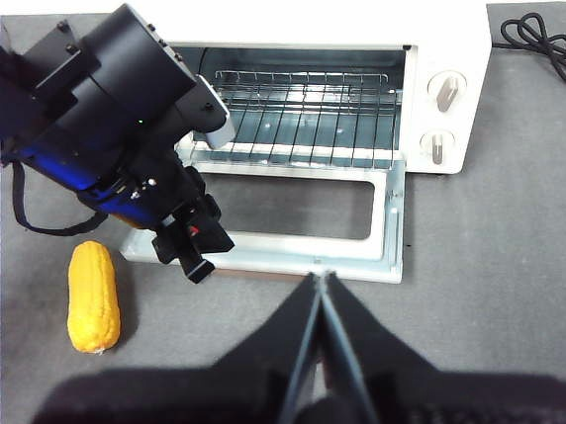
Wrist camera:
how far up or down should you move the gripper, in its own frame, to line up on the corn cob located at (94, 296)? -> Move 17.7 cm down.
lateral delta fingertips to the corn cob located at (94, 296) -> Roughly 22.4 cm left.
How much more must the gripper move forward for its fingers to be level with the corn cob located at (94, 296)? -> About 26.7 cm.
